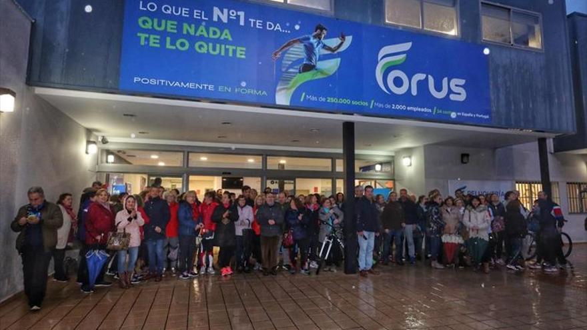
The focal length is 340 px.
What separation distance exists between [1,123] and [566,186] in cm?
1604

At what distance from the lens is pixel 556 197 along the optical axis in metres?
12.3

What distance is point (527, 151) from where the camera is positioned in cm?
1205

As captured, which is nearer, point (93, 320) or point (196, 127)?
point (93, 320)

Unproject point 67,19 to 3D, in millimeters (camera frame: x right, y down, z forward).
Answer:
(-3940, -2537, 6012)

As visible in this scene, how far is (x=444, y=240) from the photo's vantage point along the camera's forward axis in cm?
775

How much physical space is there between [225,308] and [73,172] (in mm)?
5245

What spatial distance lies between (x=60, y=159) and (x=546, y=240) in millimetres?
10542

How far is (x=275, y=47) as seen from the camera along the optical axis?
7043mm

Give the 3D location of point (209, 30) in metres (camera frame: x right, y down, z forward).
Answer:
(-1.61, -2.60, 6.64)

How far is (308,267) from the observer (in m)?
7.34

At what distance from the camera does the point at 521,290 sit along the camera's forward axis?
19.5 ft

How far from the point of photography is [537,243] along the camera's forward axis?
26.3 ft

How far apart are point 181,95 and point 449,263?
6727 millimetres

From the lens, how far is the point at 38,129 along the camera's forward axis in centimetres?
611

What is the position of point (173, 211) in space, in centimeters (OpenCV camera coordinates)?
(-235, 90, 676)

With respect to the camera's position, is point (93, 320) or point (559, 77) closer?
point (93, 320)

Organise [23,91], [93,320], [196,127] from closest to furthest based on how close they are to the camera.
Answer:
[93,320]
[23,91]
[196,127]

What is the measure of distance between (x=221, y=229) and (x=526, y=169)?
10840 millimetres

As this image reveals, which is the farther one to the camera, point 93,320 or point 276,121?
point 276,121

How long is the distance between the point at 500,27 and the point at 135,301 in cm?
1082

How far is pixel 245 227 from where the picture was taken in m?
7.17

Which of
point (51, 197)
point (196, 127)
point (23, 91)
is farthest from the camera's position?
point (196, 127)
